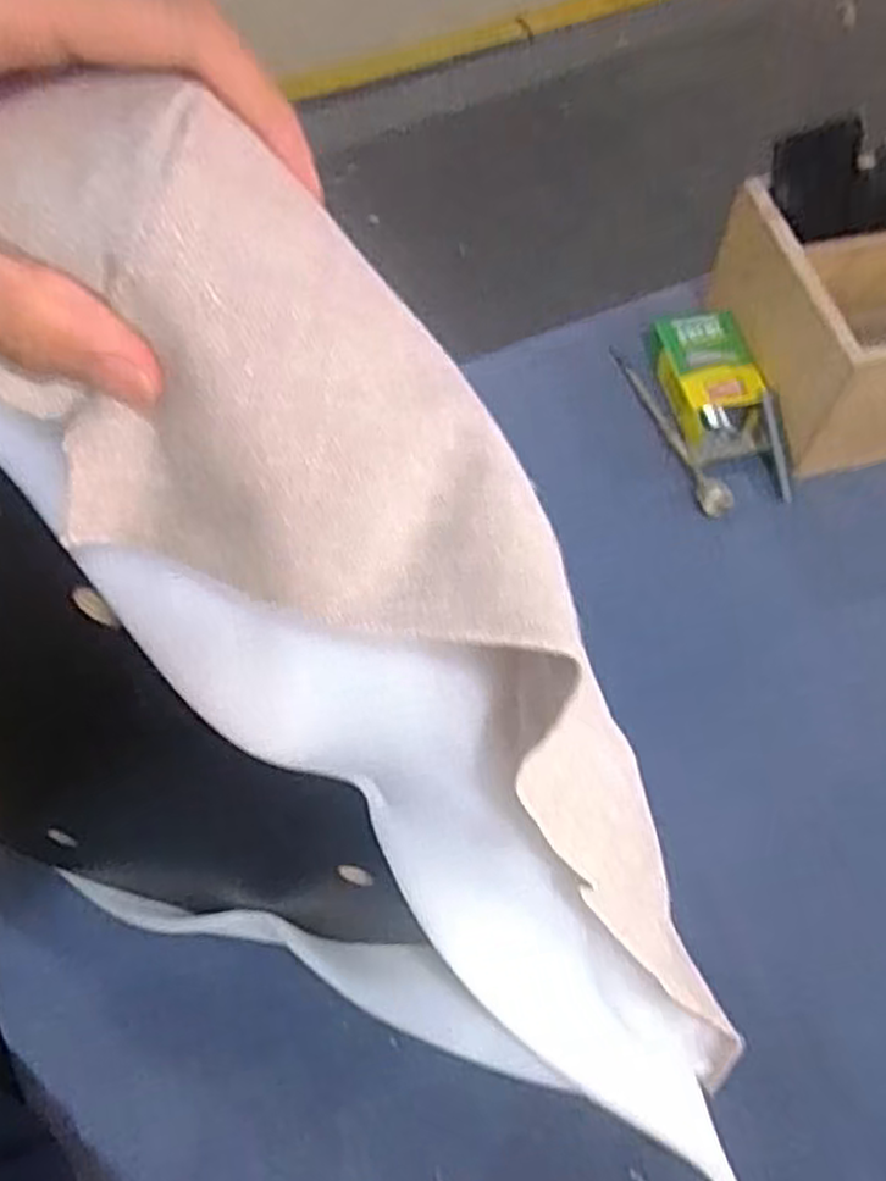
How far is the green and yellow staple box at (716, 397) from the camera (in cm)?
84.8
